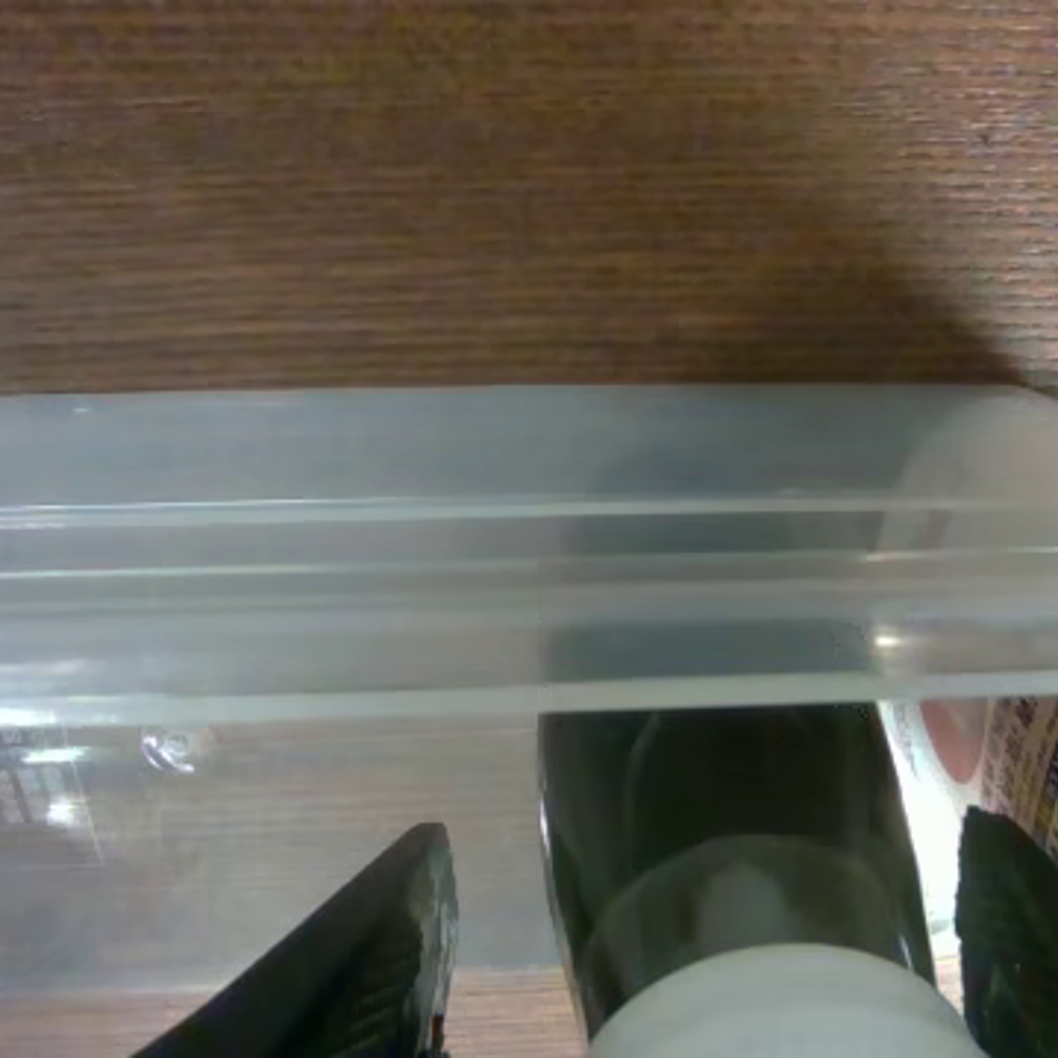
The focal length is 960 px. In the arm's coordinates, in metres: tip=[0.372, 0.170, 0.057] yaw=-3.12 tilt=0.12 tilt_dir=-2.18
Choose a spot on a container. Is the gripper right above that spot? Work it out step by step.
Container: at (27, 865)
Going straight down, the gripper lands at: (644, 606)
Error right in the image ≈ -0.110 m
Error up in the image ≈ -0.049 m
Image right, in the arm's axes = (cos(yaw), sin(yaw)) = (cos(-3.12), sin(-3.12)) = (-1.000, -0.022)
Image up, in the arm's axes = (-sin(yaw), cos(yaw)) = (0.022, -1.000)
Move = error right · image right + error up · image up = -0.110 · (-1.000, -0.022) + (-0.049) · (0.022, -1.000) = (0.109, 0.051) m
Goal = tip + move = (0.372, 0.170) + (0.109, 0.051) = (0.481, 0.221) m
Distance to move = √(0.109² + 0.051²) = 0.120 m
Lined up (within 0.02 m)? 0.120 ≥ 0.02, so no
